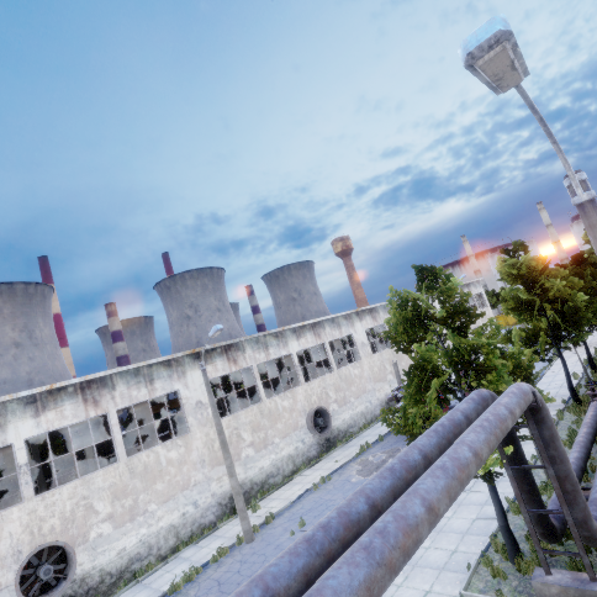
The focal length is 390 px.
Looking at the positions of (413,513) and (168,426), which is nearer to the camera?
(413,513)

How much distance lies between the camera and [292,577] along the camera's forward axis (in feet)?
16.7

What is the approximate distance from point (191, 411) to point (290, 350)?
9.42 meters

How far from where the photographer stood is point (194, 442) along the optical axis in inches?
941

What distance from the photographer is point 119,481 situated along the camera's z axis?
2070 centimetres

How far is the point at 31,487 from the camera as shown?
1834 centimetres

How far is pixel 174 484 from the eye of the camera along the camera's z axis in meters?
22.5

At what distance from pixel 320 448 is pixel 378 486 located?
24.9m

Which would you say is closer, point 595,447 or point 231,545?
point 595,447

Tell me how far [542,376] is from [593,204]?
31.2 meters

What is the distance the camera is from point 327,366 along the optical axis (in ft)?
198

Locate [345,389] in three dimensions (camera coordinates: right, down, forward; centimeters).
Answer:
(414, 781, 3420)

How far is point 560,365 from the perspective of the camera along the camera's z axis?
32956mm

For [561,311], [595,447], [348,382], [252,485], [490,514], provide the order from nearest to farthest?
[490,514] < [595,447] < [561,311] < [252,485] < [348,382]

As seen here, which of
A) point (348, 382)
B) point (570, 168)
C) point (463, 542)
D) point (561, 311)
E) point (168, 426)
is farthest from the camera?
point (168, 426)

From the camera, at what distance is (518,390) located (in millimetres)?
9560

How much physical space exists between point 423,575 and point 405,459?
806 cm

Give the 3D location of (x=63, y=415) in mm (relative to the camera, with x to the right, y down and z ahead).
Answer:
(-11486, 5713, 19954)

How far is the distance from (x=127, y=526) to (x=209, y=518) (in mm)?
4566

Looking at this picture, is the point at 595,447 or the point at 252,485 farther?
the point at 252,485

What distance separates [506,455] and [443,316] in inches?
182

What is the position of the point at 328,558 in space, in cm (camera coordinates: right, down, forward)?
(42, 354, 552)

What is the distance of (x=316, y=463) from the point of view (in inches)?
1129
